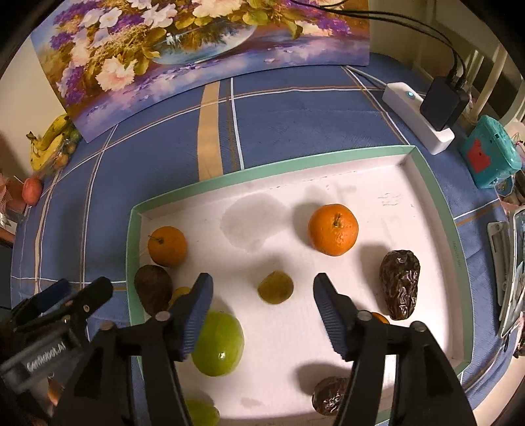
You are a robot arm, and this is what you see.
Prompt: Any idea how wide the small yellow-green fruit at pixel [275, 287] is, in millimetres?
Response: approximately 28 millimetres

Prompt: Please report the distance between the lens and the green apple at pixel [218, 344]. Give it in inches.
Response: approximately 4 inches

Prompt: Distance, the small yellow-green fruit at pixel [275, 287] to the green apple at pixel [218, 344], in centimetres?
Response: approximately 6 centimetres

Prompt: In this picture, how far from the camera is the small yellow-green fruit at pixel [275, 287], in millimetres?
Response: approximately 143 millimetres

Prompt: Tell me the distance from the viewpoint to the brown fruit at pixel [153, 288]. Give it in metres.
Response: approximately 0.14 metres

